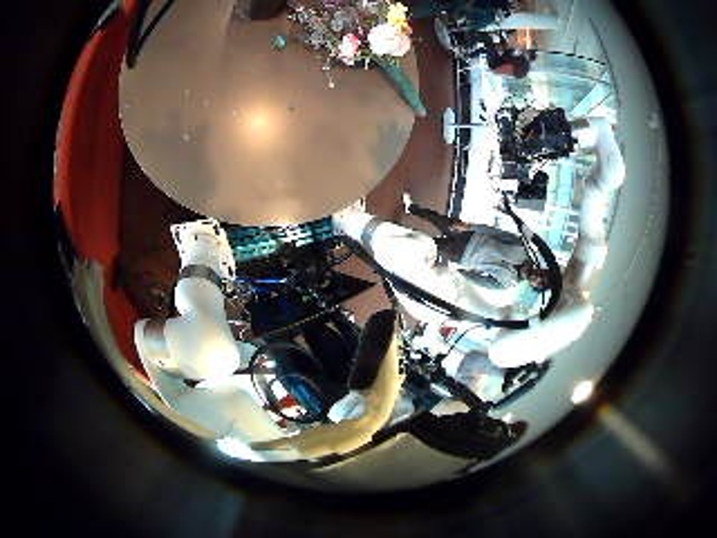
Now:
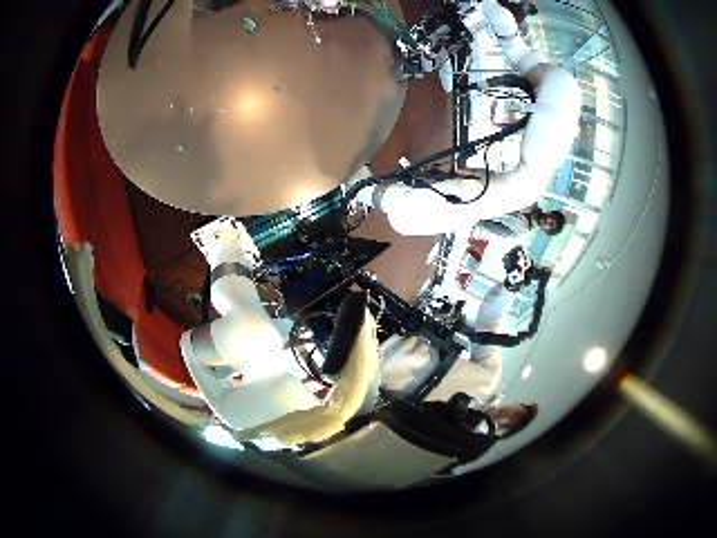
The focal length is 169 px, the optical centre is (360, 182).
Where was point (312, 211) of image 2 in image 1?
[299, 236]
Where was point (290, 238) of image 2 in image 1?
[270, 259]
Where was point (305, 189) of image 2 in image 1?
[301, 208]
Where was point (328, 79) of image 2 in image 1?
[340, 110]
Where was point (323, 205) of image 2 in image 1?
[311, 232]
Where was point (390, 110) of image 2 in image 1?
[393, 151]
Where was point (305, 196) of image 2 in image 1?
[299, 216]
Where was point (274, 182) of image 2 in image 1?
[268, 196]
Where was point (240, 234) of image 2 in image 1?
[220, 242]
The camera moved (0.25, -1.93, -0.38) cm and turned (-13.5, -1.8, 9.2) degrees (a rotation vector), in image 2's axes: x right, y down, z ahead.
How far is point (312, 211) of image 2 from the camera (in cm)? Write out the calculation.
Match in image 1: (299, 236)
Lens distortion: small
With the camera's turn undone = (299, 236) rotated by (13.5, 1.8, -9.2) degrees = (314, 202)
Parallax in y = 202 − 211 = -9 px, too small to triangulate
Depth by eye ≈ 51.5 cm
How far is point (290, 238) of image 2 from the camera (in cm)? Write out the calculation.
Match in image 1: (270, 259)
Lens distortion: too large to triangulate
Depth by eye ≈ 47.7 cm
